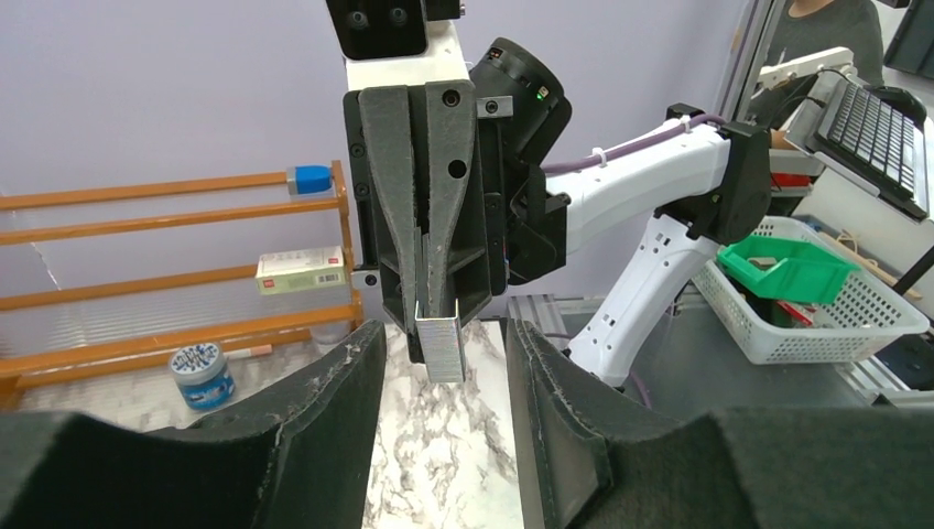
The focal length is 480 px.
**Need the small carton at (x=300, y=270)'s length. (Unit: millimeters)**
111 mm

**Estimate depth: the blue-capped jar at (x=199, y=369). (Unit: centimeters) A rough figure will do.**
61 cm

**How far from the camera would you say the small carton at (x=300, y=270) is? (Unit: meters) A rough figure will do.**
0.62 m

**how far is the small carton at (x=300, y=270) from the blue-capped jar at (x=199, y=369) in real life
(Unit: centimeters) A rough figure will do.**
18 cm

